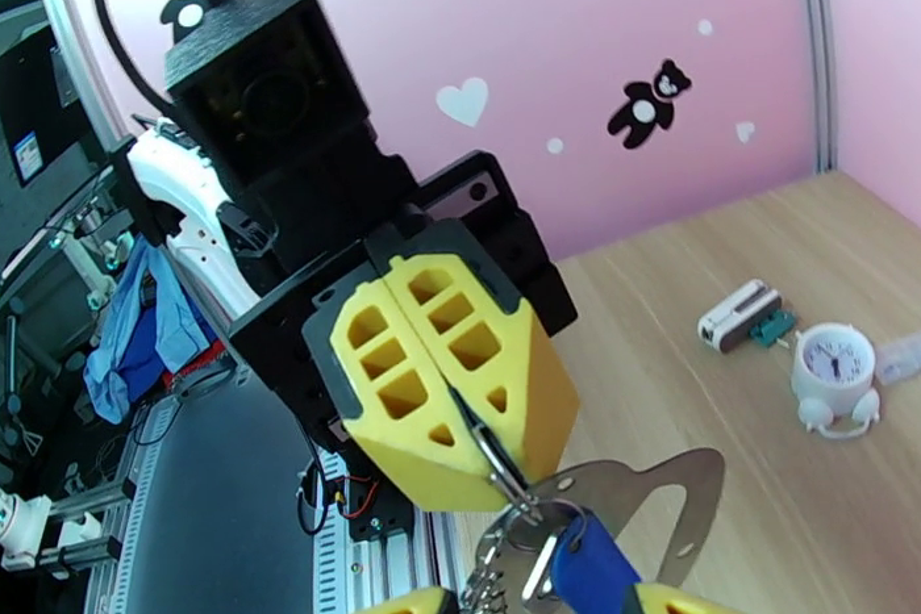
Q: Which side would I find the blue key at pixel (592, 575) on relative to my fingers, left or right?
A: right
Q: What distance is the blue key at pixel (592, 575) from the camera at?
A: approx. 0.116 m
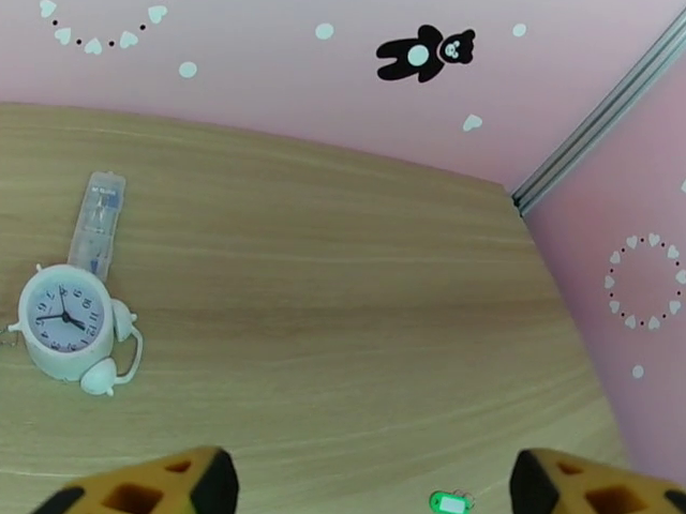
Q: Which side would I find the clock at pixel (64, 319) on relative to my fingers, left or right?
A: left
Q: What distance is the clock at pixel (64, 319) from the camera at?
A: approx. 0.286 m
